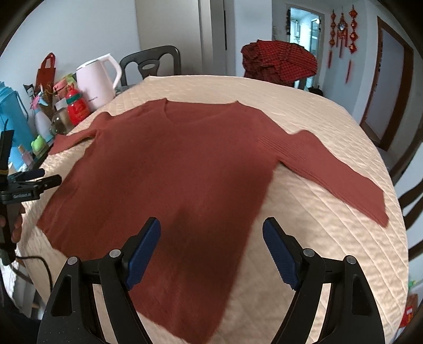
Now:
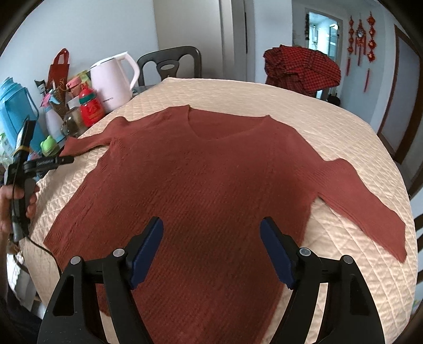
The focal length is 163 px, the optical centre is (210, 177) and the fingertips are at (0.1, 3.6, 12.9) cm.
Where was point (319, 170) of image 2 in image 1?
[282, 141]
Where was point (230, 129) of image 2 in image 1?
[202, 115]
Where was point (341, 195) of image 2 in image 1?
[306, 162]
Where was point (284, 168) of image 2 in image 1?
[250, 143]
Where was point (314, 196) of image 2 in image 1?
[276, 162]
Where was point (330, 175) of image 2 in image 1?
[293, 145]
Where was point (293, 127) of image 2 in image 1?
[260, 109]
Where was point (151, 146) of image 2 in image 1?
[132, 135]
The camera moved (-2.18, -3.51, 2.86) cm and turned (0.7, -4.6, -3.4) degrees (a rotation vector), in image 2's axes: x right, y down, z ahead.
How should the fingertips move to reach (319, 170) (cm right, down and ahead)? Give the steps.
Match in image 1: (282, 141)
Lens distortion: too large to triangulate
Estimated depth: about 18.9 cm
Right of the camera: about 15.2 cm
Down from the camera: about -1.0 cm
Offset = (right, down, depth) - fingertips = (15.2, -1.0, 18.9) - (0.1, 3.6, 12.9) = (15.1, -4.6, 6.0) cm
Would closing now pinch that exact spot? no
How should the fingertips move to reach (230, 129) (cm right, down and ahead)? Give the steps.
Match in image 1: (202, 115)
Lens distortion: too large to triangulate
Estimated depth: about 28.3 cm
Right of the camera: about 3.6 cm
Down from the camera: about -8.6 cm
Offset = (right, down, depth) - fingertips = (3.6, -8.6, 28.3) - (0.1, 3.6, 12.9) = (3.5, -12.2, 15.4) cm
Would closing now pinch that exact spot? no
